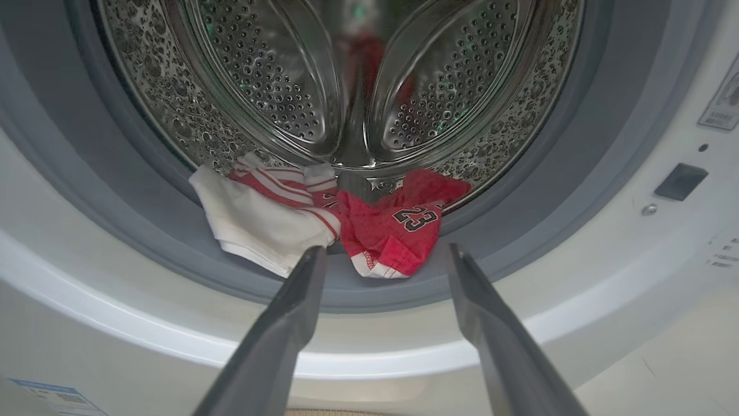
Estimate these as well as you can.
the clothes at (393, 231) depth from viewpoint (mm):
241
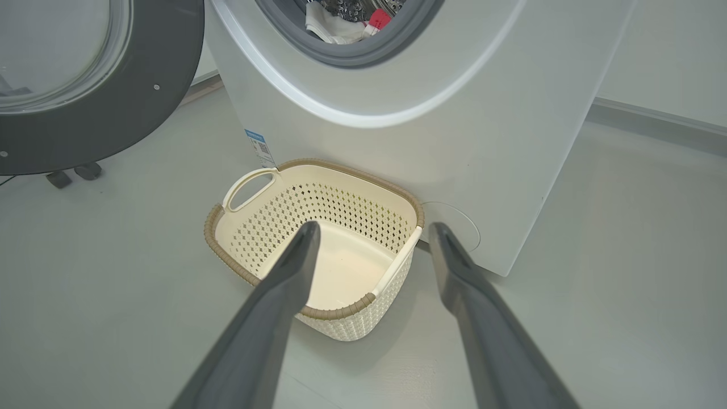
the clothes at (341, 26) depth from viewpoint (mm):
404
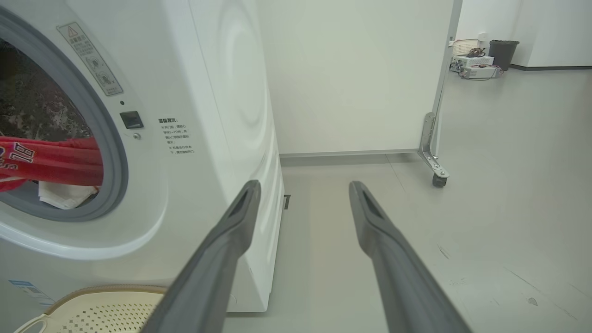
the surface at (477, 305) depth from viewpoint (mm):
478
